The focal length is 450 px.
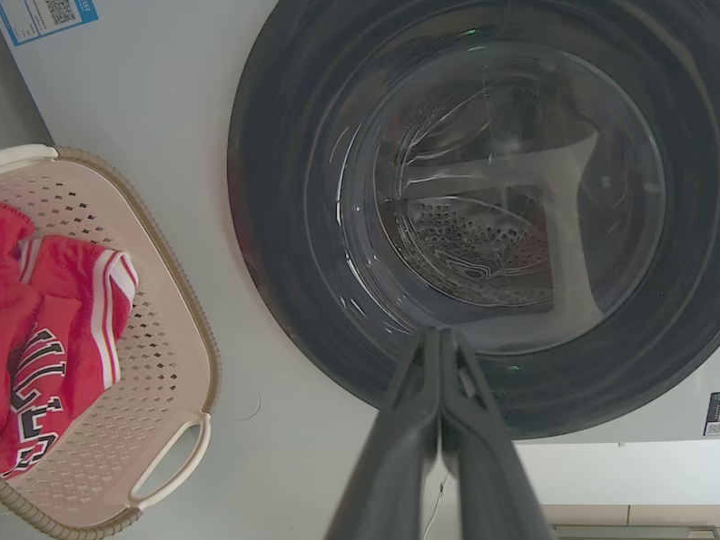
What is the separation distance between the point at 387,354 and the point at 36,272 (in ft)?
1.004

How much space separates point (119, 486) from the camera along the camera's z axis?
0.422 meters

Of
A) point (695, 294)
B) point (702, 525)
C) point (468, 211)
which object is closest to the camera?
point (695, 294)

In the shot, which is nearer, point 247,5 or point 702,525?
point 247,5

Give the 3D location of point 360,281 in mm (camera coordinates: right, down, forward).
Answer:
(2, 12, 454)

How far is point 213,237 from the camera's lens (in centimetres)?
45.7

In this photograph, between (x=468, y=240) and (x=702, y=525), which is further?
(x=702, y=525)

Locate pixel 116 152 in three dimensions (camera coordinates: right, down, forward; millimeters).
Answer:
(-212, -103, 442)

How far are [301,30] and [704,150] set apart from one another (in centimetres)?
31.5

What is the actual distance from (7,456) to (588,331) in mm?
474

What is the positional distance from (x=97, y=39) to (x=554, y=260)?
0.439 m

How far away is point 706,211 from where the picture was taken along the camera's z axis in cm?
30.7

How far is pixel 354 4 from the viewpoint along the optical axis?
13.18 inches

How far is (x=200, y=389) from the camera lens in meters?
0.490

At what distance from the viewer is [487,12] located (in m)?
0.327

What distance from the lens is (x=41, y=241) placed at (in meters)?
0.417

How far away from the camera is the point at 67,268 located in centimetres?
42.0
